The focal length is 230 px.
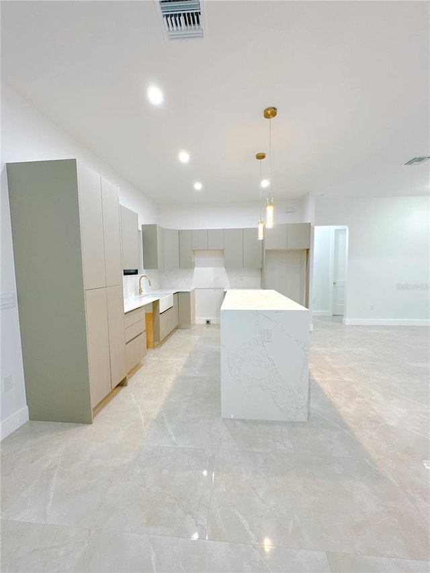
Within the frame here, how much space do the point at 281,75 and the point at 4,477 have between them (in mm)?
3506

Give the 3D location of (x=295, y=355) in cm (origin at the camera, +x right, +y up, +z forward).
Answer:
(70, -60, 201)

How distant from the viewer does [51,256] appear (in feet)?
6.44

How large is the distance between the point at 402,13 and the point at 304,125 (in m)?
1.12

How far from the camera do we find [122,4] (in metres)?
1.33

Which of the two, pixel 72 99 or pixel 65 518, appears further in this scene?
pixel 72 99

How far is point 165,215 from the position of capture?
5.72 m

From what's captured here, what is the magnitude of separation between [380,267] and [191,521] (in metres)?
6.02

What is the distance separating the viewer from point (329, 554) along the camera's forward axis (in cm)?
109

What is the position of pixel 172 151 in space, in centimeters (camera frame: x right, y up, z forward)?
(-56, 176, 302)

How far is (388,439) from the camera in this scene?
186cm

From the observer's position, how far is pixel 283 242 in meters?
5.04

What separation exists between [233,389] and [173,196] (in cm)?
426

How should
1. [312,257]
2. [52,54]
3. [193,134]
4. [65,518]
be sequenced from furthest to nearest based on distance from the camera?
[312,257]
[193,134]
[52,54]
[65,518]

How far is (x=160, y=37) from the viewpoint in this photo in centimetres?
153

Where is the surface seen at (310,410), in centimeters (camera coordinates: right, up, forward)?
(93, -120, 224)

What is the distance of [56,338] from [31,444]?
824 millimetres

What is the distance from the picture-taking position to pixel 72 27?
4.76 feet

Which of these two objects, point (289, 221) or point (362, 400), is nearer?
point (362, 400)

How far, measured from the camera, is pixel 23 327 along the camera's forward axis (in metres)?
2.04

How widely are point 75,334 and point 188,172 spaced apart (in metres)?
2.96

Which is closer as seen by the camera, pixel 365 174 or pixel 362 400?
pixel 362 400

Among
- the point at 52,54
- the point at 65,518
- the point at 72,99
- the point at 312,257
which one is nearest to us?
the point at 65,518
